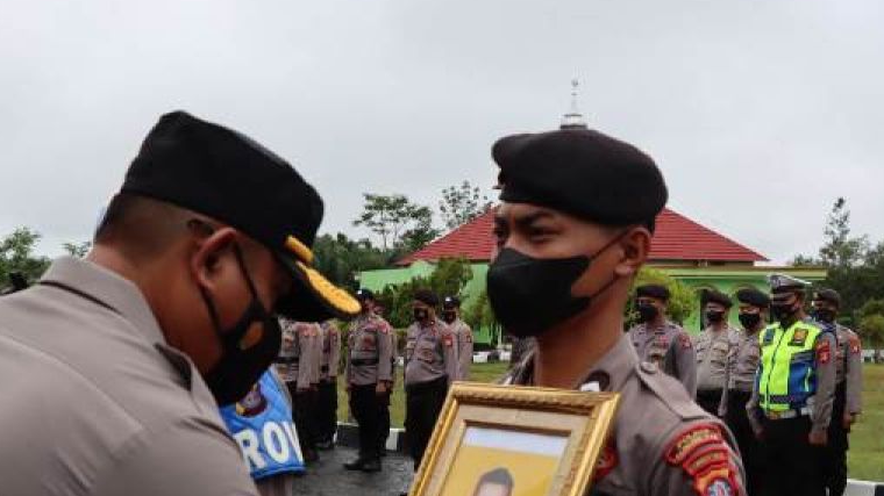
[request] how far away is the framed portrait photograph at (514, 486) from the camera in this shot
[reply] About 181.6 cm from the camera.
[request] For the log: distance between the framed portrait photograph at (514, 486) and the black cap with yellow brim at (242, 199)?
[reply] Roughly 50.5 cm.
